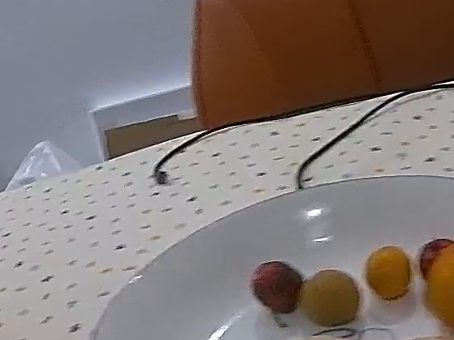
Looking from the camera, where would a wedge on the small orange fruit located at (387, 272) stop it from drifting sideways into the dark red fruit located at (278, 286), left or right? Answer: Left
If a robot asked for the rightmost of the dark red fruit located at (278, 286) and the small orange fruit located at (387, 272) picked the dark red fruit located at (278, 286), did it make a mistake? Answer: Yes
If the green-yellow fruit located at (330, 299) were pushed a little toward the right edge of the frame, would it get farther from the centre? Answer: Yes
